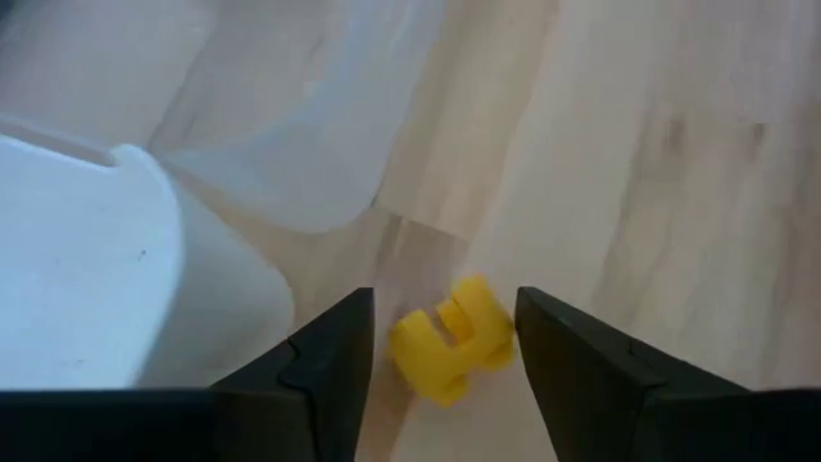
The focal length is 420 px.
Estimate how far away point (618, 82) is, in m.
0.15
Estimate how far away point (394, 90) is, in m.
0.16
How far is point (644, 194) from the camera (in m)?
0.14
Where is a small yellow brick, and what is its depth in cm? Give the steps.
Position in the image: (448, 345)
Endpoints: (402, 377), (503, 309)
Apparent span = √((503 − 402)² + (377 − 309)²) = 122 px
True span ≈ 3.7 cm
Distance from the camera = focal length × true span ÷ apparent span = 420 × 3.7 ÷ 122 = 12.7 cm
